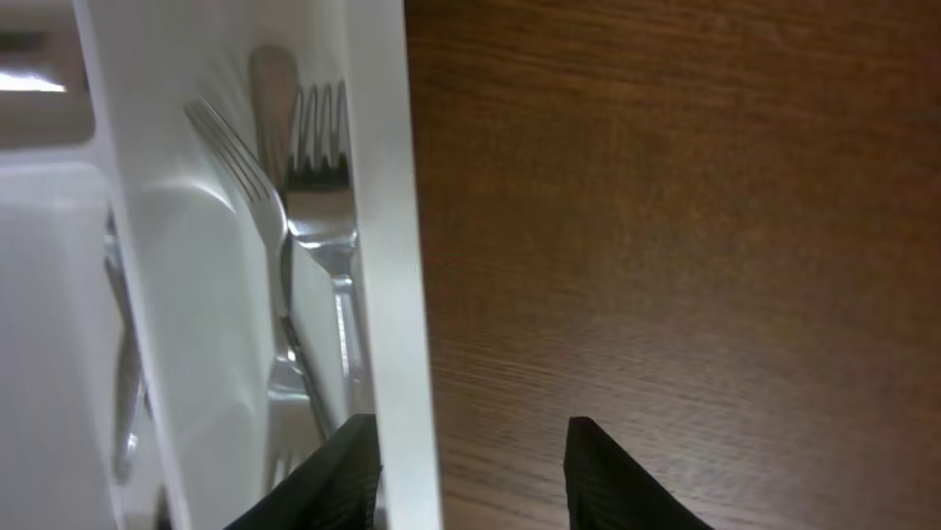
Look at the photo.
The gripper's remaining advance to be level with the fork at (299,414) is 0.08 meters.
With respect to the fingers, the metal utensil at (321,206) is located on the left.
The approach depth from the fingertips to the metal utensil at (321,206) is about 0.10 meters.
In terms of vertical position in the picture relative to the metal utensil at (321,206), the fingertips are further down.
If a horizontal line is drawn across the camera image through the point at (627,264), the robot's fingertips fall below it.
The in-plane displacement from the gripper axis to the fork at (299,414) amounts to 0.07 meters to the left and 0.07 meters down.
